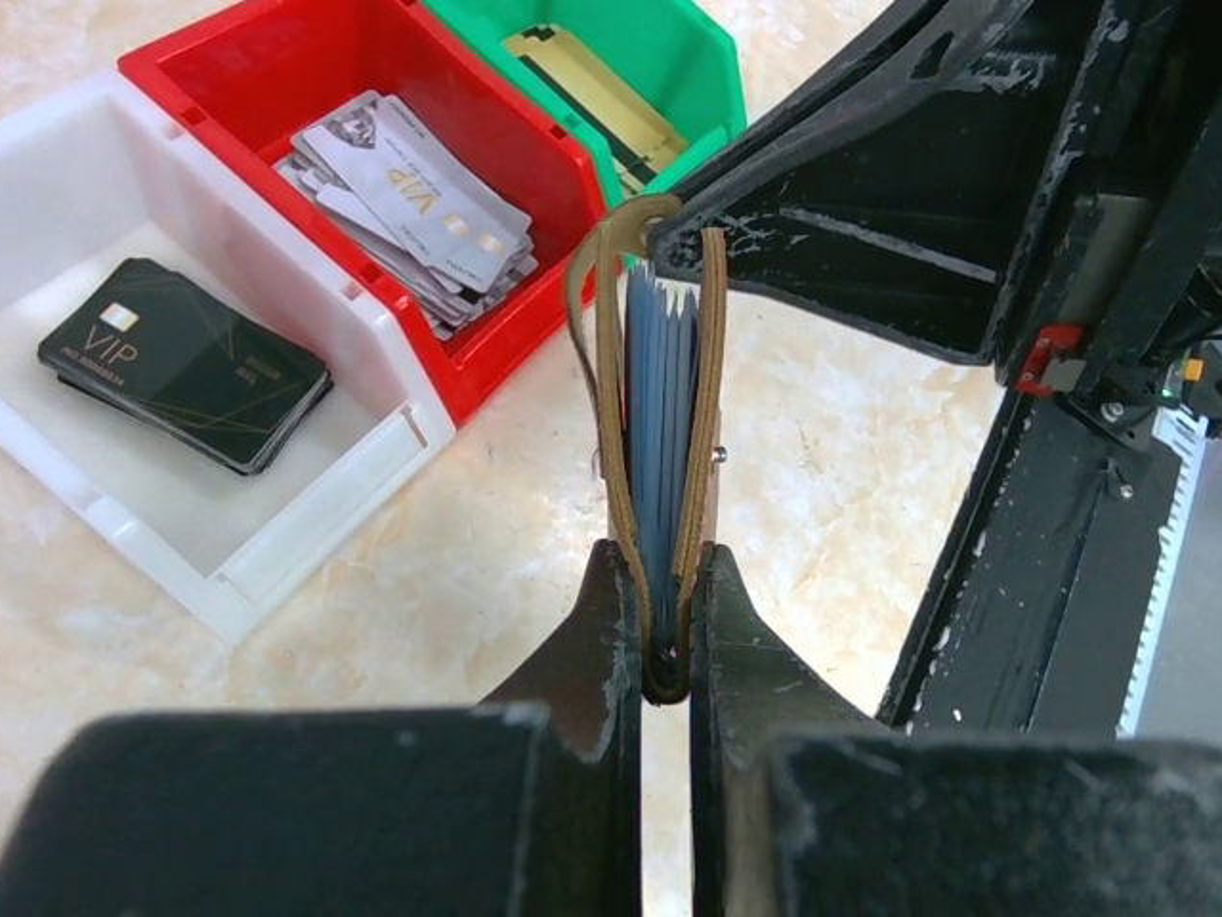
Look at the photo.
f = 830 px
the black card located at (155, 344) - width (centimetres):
5.5
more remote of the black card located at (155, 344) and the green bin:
green bin
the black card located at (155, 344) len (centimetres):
9.1
